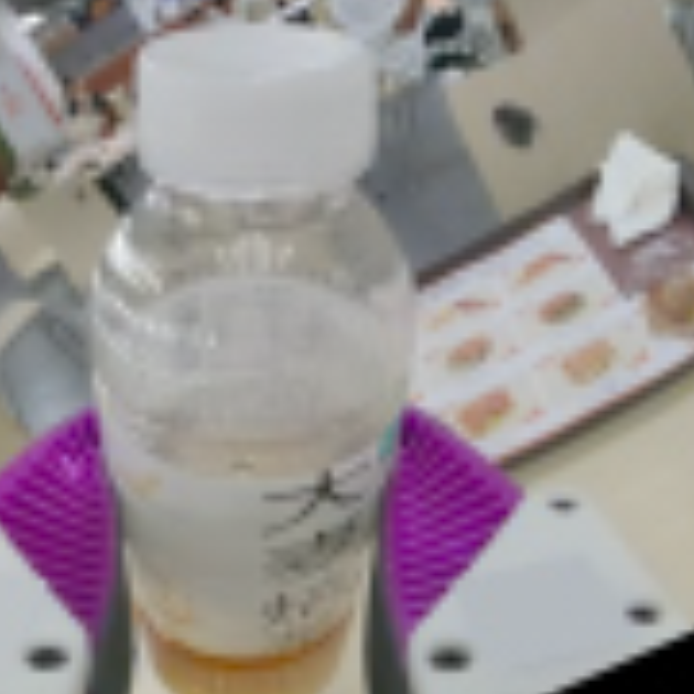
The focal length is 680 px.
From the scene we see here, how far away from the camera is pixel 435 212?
280.2 centimetres

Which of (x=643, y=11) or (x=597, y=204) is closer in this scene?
(x=597, y=204)

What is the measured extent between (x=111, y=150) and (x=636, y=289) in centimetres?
261.7

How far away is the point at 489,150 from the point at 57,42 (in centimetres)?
1009.4

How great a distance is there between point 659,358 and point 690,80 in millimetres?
544

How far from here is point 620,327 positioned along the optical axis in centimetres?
49.7

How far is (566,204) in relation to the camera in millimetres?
651

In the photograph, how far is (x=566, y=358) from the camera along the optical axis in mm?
511

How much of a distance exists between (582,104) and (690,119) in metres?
0.175

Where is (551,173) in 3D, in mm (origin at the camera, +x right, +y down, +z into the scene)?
(259, -202, 798)

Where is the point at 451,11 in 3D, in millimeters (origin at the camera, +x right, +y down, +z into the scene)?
(427, -1238, 2311)

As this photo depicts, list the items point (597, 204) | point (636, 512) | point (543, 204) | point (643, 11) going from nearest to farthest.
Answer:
point (636, 512)
point (597, 204)
point (543, 204)
point (643, 11)

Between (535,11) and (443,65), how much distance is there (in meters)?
0.834

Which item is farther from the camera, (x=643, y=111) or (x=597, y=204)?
(x=643, y=111)

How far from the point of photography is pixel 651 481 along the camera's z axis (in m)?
0.394

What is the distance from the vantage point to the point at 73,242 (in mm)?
2232

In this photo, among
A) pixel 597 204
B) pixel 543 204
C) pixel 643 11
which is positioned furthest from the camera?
pixel 643 11

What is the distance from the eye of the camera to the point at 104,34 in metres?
8.838

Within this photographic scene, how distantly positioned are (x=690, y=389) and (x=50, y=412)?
11.375ft

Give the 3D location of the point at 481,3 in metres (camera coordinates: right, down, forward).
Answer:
(0.587, -1.346, 2.446)

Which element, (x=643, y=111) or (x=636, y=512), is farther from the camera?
(x=643, y=111)

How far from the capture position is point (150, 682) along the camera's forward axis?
1.500 ft

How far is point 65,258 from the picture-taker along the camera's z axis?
89.64 inches
